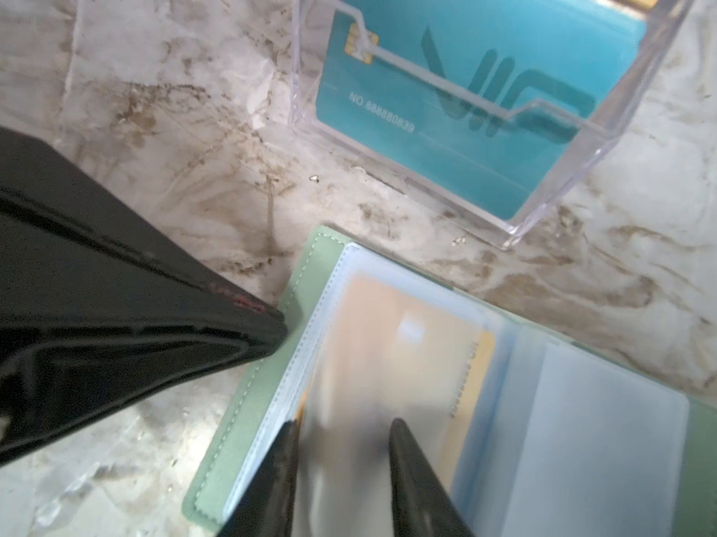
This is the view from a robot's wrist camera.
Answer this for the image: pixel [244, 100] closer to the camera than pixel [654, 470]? Nope.
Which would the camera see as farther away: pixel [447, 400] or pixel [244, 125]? Pixel [244, 125].
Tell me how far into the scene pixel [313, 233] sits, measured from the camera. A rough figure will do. 12 centimeters.
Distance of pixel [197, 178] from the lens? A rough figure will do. 13 centimeters.
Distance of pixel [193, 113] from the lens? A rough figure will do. 13 centimeters.
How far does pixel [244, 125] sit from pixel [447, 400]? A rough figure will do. 13 centimeters.
